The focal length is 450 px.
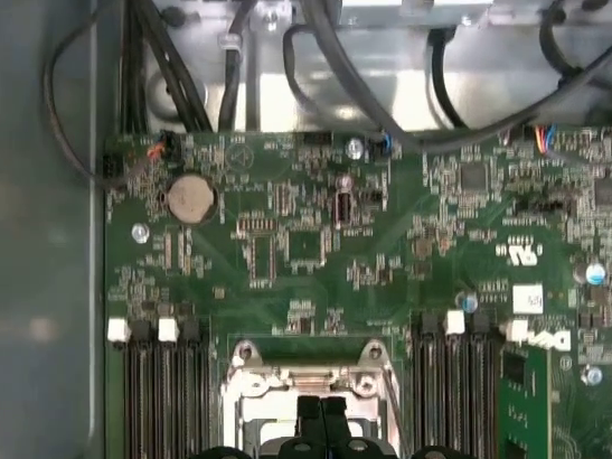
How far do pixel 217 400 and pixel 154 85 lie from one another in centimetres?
14.9

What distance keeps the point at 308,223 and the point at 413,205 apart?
0.046 meters

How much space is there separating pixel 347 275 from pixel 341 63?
9.0 centimetres

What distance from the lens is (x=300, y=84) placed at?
21.3 cm

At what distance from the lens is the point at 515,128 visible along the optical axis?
0.640 ft

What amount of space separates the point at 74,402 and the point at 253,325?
0.077 metres

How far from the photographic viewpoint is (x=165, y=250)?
0.193 meters

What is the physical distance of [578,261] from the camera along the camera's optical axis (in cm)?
19.3

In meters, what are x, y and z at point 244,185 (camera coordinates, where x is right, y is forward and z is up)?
(-0.027, 0.195, 0.019)

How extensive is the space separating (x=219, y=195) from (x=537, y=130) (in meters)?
0.133

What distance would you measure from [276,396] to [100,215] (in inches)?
4.30

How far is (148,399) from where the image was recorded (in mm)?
188

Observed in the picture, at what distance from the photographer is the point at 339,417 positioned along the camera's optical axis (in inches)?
5.37

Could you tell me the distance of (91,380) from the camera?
0.182 metres

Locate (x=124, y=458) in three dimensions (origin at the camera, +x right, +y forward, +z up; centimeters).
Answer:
(-7.8, 18.6, -9.9)

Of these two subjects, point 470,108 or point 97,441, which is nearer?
point 97,441

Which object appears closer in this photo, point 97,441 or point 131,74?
point 97,441

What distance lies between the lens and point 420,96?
0.211 metres

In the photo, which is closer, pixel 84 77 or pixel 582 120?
pixel 84 77

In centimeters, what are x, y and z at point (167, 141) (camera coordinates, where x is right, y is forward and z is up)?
(-5.6, 18.0, 3.6)

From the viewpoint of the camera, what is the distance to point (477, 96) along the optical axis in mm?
212
